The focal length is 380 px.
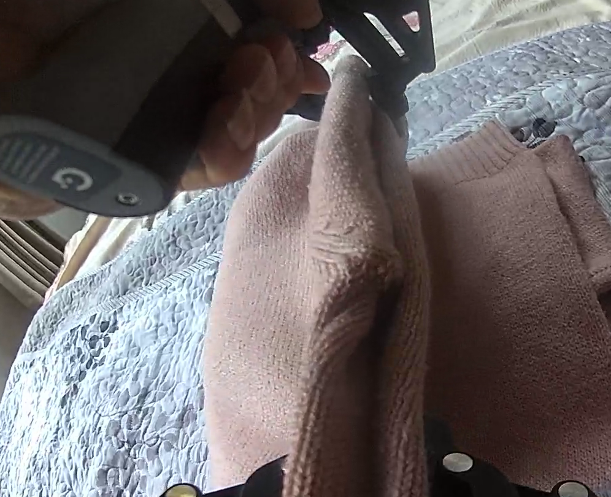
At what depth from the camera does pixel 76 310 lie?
0.651m

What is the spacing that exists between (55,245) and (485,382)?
5.443 ft

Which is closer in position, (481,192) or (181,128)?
(181,128)

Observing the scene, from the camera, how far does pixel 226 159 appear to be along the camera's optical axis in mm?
84

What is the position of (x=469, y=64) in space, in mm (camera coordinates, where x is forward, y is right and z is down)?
(397, 190, -236)

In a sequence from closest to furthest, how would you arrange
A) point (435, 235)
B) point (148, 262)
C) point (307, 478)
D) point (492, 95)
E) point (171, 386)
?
point (307, 478) < point (435, 235) < point (492, 95) < point (171, 386) < point (148, 262)

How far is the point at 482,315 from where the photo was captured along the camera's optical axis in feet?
0.566

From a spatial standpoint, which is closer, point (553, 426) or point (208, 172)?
point (208, 172)

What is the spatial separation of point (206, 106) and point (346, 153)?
0.064 metres

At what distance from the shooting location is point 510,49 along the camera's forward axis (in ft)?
1.228

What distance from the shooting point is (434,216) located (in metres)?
0.243

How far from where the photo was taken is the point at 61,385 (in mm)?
508

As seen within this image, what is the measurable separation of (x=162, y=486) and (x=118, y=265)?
456 mm

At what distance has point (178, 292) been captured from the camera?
0.483 meters

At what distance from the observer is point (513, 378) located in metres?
0.142

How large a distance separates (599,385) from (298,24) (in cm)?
18.0

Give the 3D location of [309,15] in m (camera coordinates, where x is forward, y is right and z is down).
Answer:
(0.102, -0.002, -0.073)

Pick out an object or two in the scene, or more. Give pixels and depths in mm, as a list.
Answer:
- pink sweater (529, 307): 158 mm
- sleeve (590, 220): 166 mm
